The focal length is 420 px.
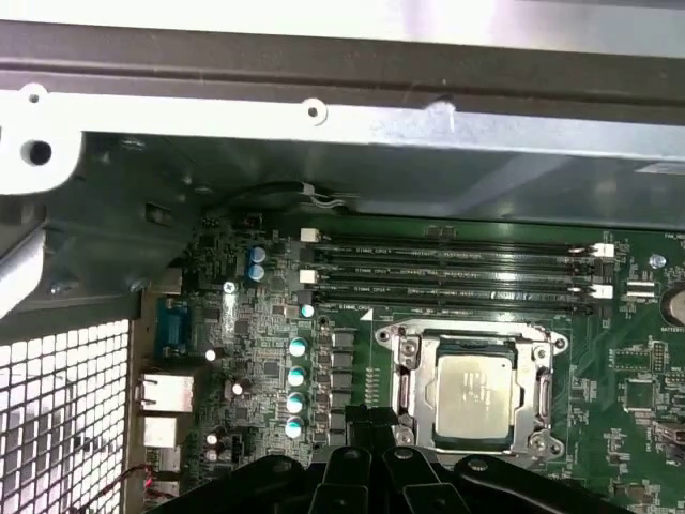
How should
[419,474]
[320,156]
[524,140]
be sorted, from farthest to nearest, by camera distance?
[320,156]
[419,474]
[524,140]

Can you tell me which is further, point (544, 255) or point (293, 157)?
point (544, 255)

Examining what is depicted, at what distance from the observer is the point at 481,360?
21.6cm

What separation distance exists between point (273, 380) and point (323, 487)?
0.135 metres

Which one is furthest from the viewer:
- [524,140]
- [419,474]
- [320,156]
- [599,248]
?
[599,248]

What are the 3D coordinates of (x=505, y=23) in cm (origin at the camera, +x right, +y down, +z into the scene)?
(9.9, -14.5, 25.4)

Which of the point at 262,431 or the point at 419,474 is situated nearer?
the point at 419,474

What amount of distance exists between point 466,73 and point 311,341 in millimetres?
170

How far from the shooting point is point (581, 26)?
254 mm

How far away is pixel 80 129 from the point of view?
76 millimetres

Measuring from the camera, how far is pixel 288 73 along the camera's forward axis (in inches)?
2.95

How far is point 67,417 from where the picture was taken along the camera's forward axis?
0.145m

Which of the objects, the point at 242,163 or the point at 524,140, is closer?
the point at 524,140

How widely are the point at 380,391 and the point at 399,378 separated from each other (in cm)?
1.3

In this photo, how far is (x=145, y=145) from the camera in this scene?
0.116 metres

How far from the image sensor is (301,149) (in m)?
0.129

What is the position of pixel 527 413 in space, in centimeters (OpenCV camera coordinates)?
(9.5, 7.8, 21.6)

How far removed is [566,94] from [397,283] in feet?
0.504

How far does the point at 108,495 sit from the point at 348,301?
0.135 m

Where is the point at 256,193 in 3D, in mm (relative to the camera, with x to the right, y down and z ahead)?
(-34, -27, 166)

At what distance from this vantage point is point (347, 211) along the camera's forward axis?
21.4 cm

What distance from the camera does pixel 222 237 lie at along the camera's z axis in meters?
0.224

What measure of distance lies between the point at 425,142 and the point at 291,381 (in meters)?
0.165
